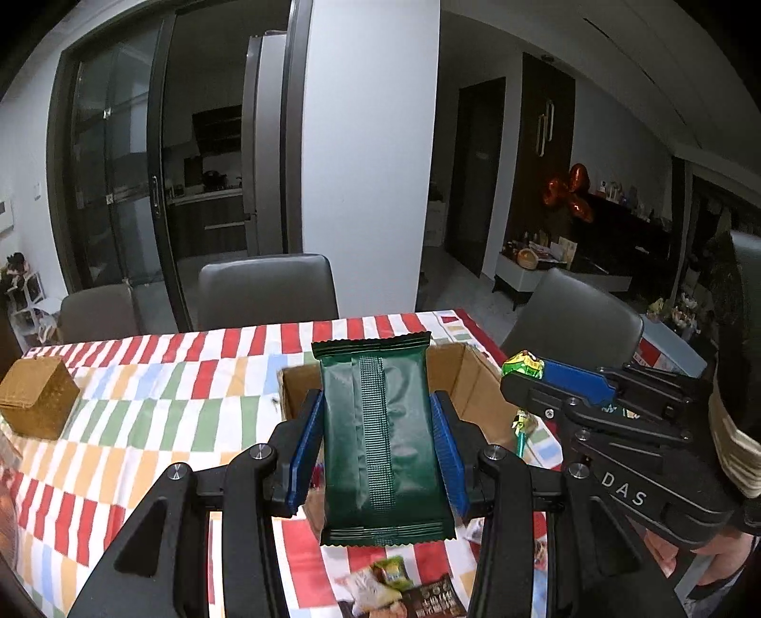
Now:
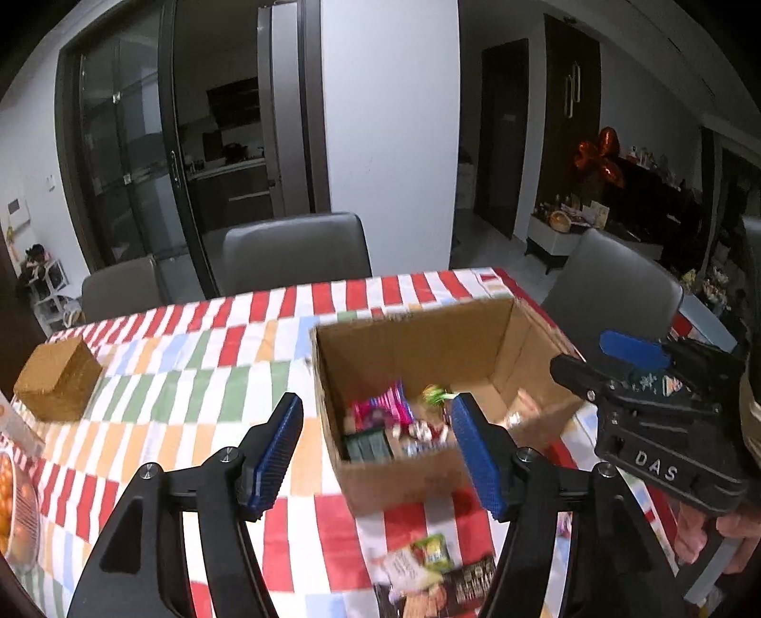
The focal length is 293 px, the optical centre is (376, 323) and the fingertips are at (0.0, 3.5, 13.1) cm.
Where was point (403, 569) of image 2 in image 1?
[364, 587]
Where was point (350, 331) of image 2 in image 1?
[315, 371]
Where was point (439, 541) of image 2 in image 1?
[398, 563]
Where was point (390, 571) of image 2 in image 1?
[353, 589]
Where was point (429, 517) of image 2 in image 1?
[388, 541]
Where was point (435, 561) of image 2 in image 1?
[395, 580]
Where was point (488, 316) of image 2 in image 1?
[443, 360]
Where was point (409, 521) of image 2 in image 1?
[369, 545]
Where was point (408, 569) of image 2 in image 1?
[369, 587]
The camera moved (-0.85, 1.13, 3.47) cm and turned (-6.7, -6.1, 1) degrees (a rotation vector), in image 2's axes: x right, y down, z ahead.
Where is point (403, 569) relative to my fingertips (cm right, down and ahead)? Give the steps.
In image 1: (364, 587)
Lens distortion: too large to triangulate
Depth by eye ≈ 19.0 cm
Right of the camera ≈ 2.4 cm
Down from the camera ≈ 21.7 cm
Offset = (right, down, depth) - fingertips = (2.4, 21.7, 19.0) - (0.0, 3.5, 13.1) = (2.4, 18.2, 5.9) cm
Between the fingers? no
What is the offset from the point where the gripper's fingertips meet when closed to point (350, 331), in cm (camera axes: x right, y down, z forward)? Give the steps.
In image 1: (315, 371)
Lens distortion: small
With the camera's turn undone = (315, 371) rotated by (6.7, 6.1, -1) degrees = (348, 337)
Shift in y = 337 - 331 = 6 px, too small to triangulate
Depth by eye ≈ 28.2 cm
Right of the camera = (x - centre x) × depth / focal length = (350 - 376) × 28.2 / 293 = -2.5 cm
Down from the camera = (y - centre y) × depth / focal length = (331 - 323) × 28.2 / 293 = 0.8 cm
Offset = (right, down, depth) - fingertips = (-2.5, 0.8, 28.2) - (0.0, 3.5, 13.1) = (-2.5, -2.7, 15.1) cm
Between the fingers? no
